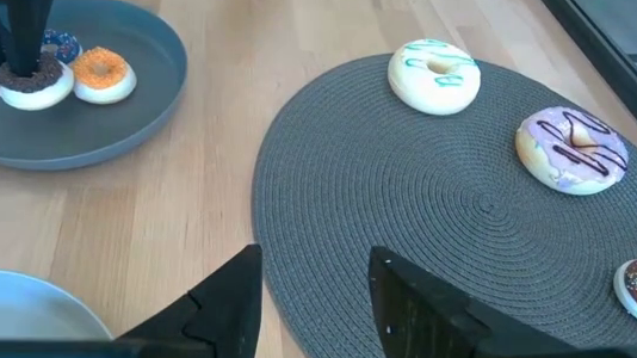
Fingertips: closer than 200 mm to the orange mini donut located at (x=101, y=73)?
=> No
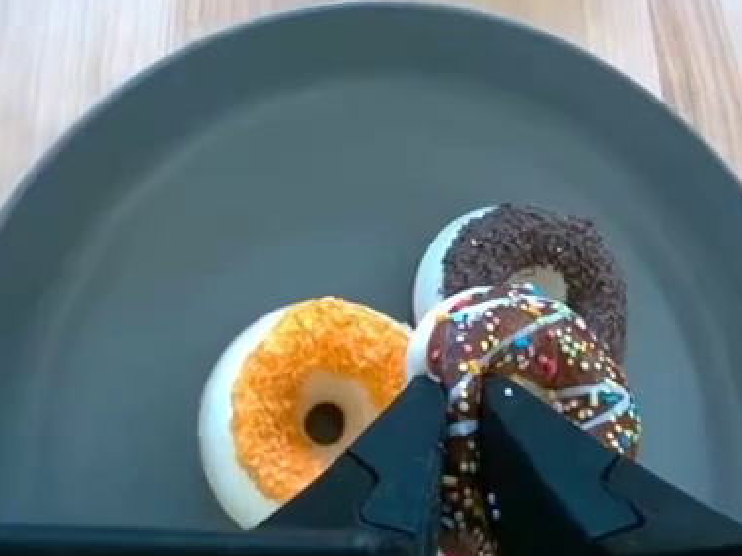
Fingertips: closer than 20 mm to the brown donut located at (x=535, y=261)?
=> No
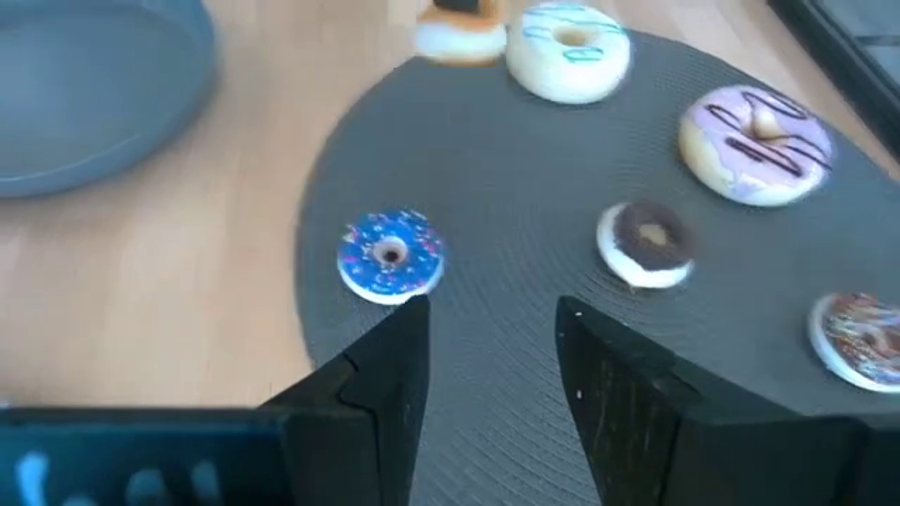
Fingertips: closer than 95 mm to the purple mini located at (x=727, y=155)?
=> No
